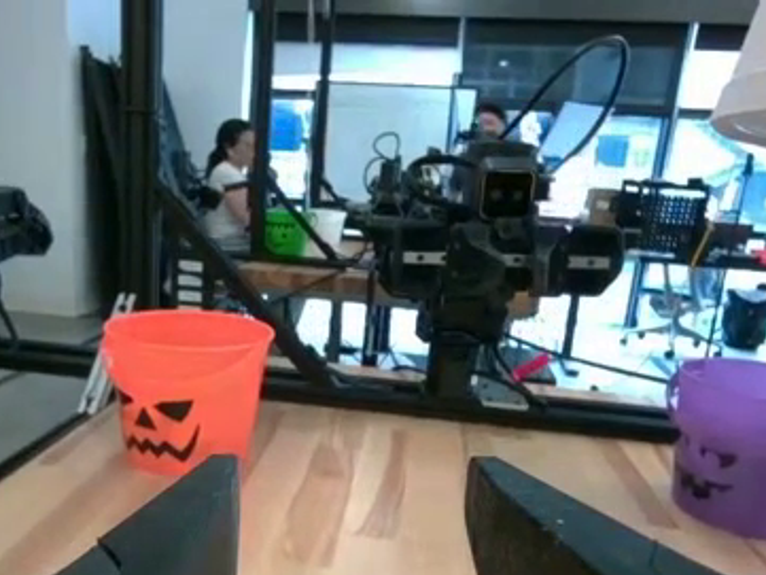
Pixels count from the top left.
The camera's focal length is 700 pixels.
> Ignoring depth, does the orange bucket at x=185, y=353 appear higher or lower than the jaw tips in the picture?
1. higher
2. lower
1
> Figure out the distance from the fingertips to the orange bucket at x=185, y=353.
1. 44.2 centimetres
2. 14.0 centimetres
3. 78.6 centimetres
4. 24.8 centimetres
1
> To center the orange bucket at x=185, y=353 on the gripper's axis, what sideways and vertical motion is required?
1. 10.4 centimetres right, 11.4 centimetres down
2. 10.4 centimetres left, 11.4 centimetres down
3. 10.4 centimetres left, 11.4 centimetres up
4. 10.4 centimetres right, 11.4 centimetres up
2
